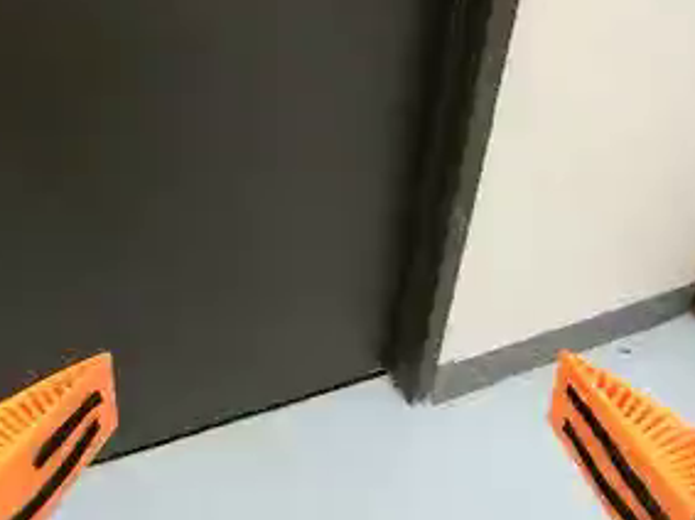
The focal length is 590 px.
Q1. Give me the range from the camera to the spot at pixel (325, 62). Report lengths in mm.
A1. 683 mm.

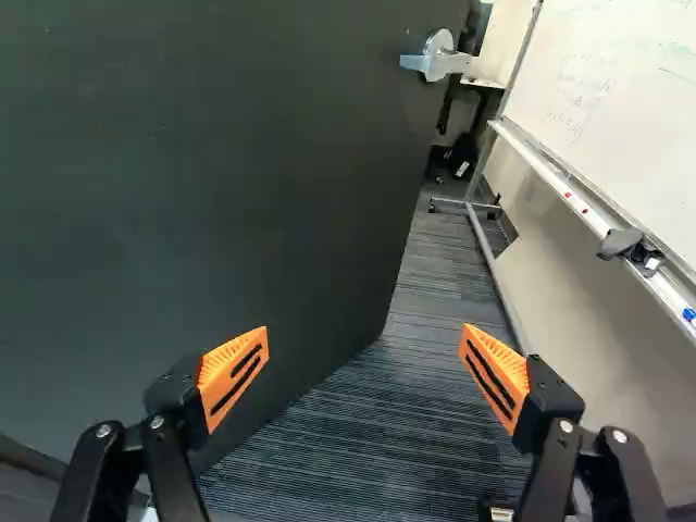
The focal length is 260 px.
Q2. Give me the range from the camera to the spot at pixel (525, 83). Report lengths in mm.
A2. 1342 mm.

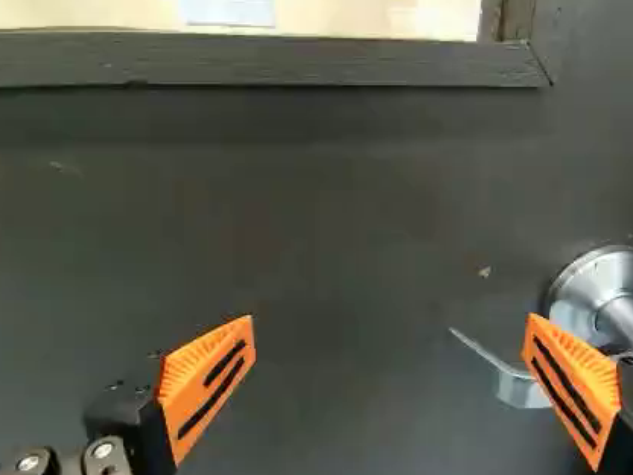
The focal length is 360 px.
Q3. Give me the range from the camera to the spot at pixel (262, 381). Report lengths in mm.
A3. 247 mm.

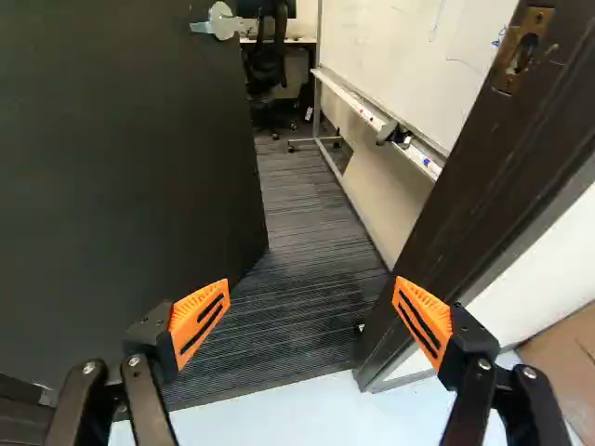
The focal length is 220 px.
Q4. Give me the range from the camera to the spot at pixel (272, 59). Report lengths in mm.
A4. 2116 mm.

